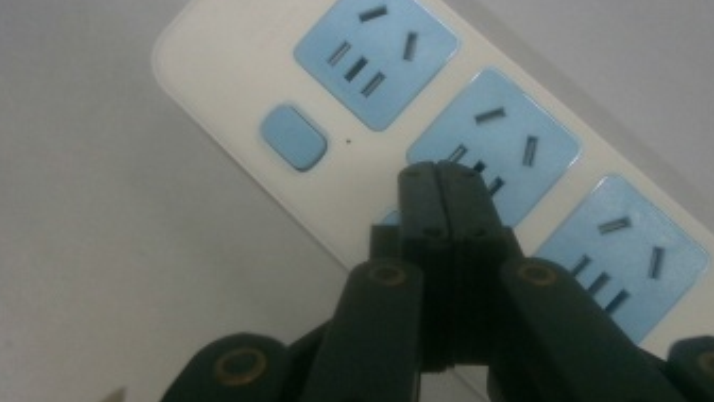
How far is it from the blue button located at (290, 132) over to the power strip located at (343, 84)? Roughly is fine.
2 cm
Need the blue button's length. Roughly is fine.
2 cm
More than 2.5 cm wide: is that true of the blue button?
no
